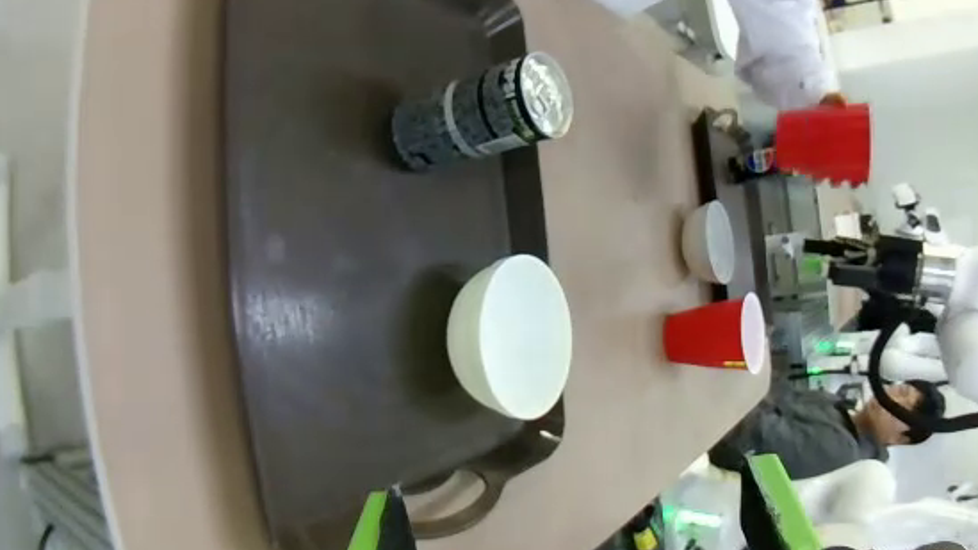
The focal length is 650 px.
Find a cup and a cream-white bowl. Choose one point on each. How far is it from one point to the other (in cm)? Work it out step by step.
Cup: at (720, 333), depth: about 73.1 cm
Cream-white bowl: at (510, 324), depth: about 42.0 cm
Gap in the image plane: about 23.2 cm
Depth gap = 73.1 - 42.0 = 31.1 cm
Straight-line distance = sqrt(gap in the image plane^2 + depth gap^2) = sqrt(23.2^2 + 31.1^2) = 38.8 cm
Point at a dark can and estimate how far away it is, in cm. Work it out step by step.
Location: (506, 107)
Opposite edges: (471, 78), (491, 154)
Size in the image = sqrt((491 - 471)^2 + (154 - 78)^2) = 79 px
True size: about 4.7 cm
Distance from the camera = focal length * true size / size in the image = 650 * 4.7 / 79 = 38.7 cm
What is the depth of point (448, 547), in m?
0.42
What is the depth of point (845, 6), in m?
3.87
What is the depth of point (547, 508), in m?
0.53
